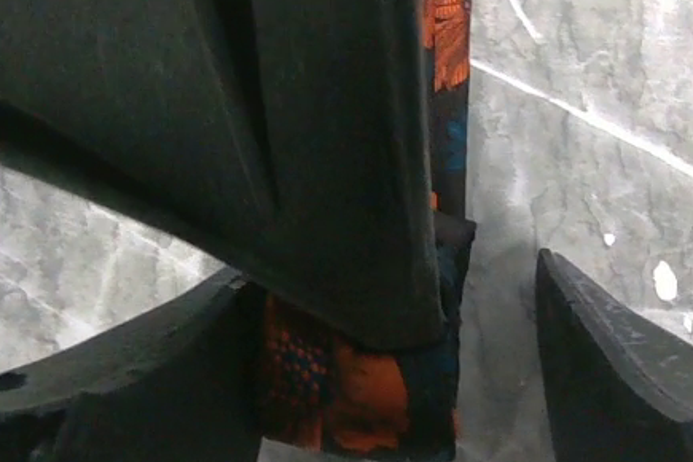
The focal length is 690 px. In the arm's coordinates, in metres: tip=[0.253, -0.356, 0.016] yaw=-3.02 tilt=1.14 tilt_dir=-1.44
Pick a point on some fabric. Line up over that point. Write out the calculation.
Fabric: pixel (354, 402)
Where the gripper would land: (411, 264)
Error right in the image ~ -0.008 m
Error up in the image ~ -0.027 m
Image right, in the arm's axes = (cos(yaw), sin(yaw)) = (cos(-3.02), sin(-3.02)) = (-0.993, -0.121)
Image up, in the arm's axes = (-sin(yaw), cos(yaw)) = (0.121, -0.993)
Move = error right * image right + error up * image up = -0.008 * (-0.993, -0.121) + (-0.027) * (0.121, -0.993) = (0.005, 0.028) m
Target = tip + move = (0.253, -0.356) + (0.005, 0.028) = (0.258, -0.328) m
Length of the move = sqrt(0.005**2 + 0.028**2) = 0.028 m
Lined up to begin with (within 0.02 m)? 0.028 >= 0.02, so no
